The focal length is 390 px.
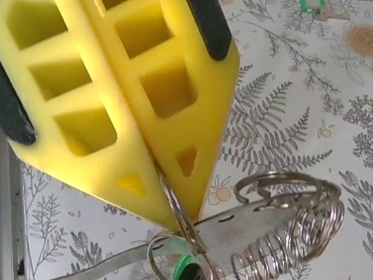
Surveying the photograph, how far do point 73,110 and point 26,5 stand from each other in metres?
0.023

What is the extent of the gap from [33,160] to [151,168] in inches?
0.96

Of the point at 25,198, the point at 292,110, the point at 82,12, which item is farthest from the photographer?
the point at 292,110

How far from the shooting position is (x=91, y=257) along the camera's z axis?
0.845 ft

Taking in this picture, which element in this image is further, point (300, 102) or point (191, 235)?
point (300, 102)

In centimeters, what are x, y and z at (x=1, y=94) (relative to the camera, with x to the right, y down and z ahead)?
(-3.7, -0.9, 7.7)

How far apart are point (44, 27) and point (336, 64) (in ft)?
1.043

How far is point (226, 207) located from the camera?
0.916 feet

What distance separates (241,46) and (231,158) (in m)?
0.121

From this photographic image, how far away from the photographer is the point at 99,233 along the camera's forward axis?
0.876 feet

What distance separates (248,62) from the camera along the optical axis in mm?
353

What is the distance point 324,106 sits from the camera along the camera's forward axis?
1.072ft

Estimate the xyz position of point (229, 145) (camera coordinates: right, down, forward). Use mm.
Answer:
(33, 4, 307)

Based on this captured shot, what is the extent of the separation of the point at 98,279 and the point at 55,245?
0.042 m

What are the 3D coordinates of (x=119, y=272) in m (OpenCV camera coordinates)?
(-0.045, 0.088, 0.251)

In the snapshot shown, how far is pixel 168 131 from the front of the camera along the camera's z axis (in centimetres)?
8.1

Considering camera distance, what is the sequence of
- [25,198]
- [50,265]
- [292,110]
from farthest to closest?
[292,110]
[25,198]
[50,265]

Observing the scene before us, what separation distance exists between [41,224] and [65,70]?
22.1 cm

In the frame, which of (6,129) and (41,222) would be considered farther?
(41,222)

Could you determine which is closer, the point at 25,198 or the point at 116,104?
the point at 116,104

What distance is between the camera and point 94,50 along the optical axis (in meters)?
0.076

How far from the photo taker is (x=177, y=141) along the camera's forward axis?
8.2 centimetres

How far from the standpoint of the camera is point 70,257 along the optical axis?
258 millimetres
